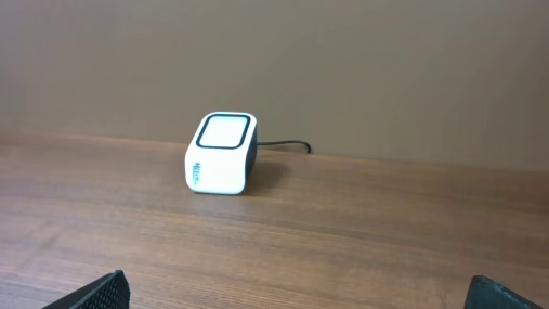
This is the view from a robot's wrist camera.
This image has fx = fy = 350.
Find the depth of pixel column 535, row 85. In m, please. 0.501m
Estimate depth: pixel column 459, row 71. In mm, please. 523mm
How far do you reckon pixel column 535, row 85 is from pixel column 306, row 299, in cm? 46.7cm
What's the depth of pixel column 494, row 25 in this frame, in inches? 19.1in
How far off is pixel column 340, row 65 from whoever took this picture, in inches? 22.4in
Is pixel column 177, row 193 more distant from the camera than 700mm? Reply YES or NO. NO
